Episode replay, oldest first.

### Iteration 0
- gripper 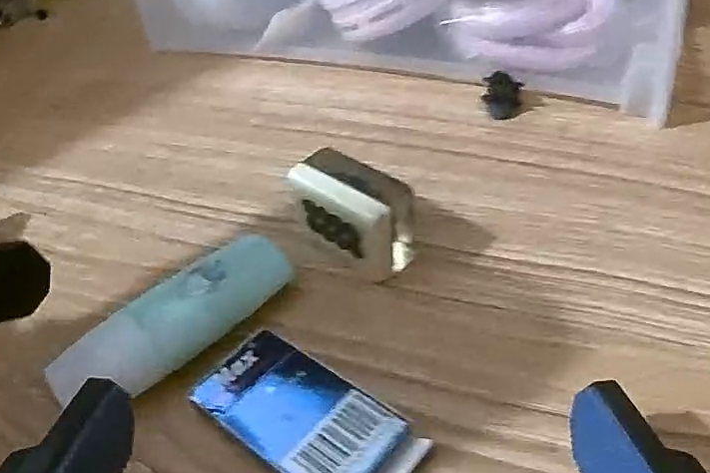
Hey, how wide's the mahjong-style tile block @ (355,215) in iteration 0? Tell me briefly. It's about 0.025 meters across.

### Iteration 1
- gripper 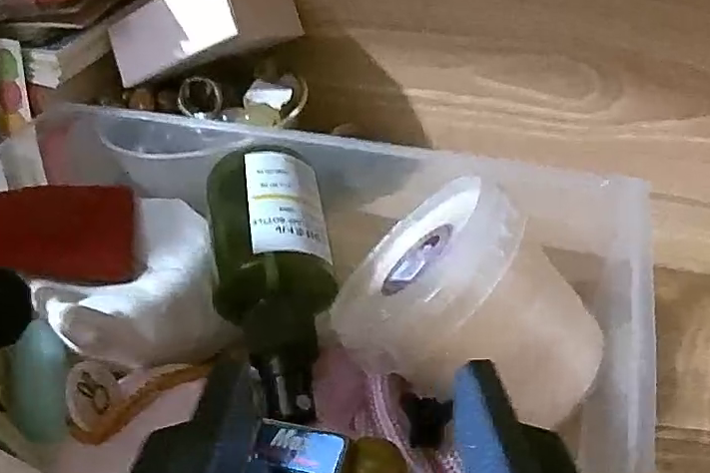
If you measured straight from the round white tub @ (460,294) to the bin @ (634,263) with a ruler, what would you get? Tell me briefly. Estimated: 0.056 meters.
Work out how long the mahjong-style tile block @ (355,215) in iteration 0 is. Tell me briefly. It's 0.041 meters long.
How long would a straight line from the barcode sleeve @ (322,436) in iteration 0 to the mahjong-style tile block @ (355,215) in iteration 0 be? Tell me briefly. Approximately 0.057 meters.
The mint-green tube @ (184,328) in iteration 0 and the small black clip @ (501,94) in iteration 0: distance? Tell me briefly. I'd say 0.145 meters.
